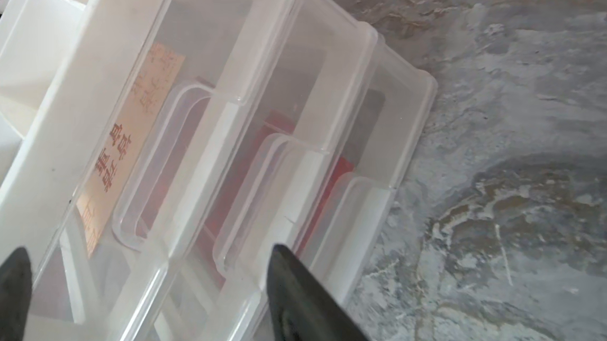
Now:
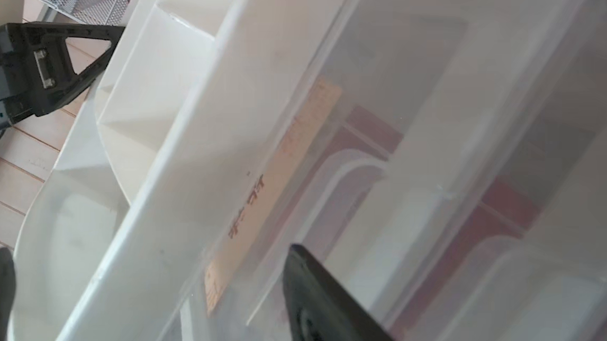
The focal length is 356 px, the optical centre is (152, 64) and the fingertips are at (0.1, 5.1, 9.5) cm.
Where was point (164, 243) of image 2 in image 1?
[54, 162]
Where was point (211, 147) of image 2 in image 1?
[87, 82]
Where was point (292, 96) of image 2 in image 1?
[143, 44]
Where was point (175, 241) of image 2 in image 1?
[64, 159]
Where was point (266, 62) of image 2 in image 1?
[126, 14]
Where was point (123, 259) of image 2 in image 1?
[20, 182]
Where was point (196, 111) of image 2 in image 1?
[76, 56]
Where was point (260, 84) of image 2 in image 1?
[128, 31]
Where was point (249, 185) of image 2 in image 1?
[112, 128]
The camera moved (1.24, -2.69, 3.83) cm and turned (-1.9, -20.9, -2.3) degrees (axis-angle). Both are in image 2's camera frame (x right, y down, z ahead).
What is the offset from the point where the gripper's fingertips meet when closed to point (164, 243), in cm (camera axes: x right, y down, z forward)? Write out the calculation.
Same point in image 1: (54, 162)
Lens distortion: small
Without the rotation = (54, 162) rotated by (1.9, 20.9, 2.3) degrees = (183, 145)
Parallax in y = 145 − 243 = -98 px
Pixels from centre = 145 − 64 = 81 px
Depth = (focal length × move down − pixels from centre × move ahead) ÷ parallax = (356 × (-2.69) − 81 × 3.83) ÷ (-98) = (-957.64 − 310.23) ÷ (-98) = -1267.87 ÷ (-98) = 12.9 cm
Right of the camera ≈ 0.4 cm
Down from the camera ≈ 6.1 cm
From the fingertips = (right, down, depth) − fingertips = (0.4, 6.1, 12.9) − (0.1, 5.1, 9.5) = (0.3, 1.0, 3.4) cm
Between the fingers? no
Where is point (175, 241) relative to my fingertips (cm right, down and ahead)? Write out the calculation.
Same point in image 1: (64, 159)
Lens distortion: small
Without the rotation = (64, 159) rotated by (1.9, 20.9, 2.3) degrees = (193, 143)
Parallax in y = 143 − 241 = -98 px
Pixels from centre = 143 − 64 = 79 px
Depth = (focal length × move down − pixels from centre × move ahead) ÷ parallax = (356 × (-2.69) − 79 × 3.83) ÷ (-98) = (-957.64 − 302.57) ÷ (-98) = -1260.21 ÷ (-98) = 12.9 cm
Right of the camera ≈ 0.9 cm
Down from the camera ≈ 6.0 cm
From the fingertips = (right, down, depth) − fingertips = (0.9, 6.0, 12.9) − (0.1, 5.1, 9.5) = (0.8, 0.9, 3.4) cm
Between the fingers? no
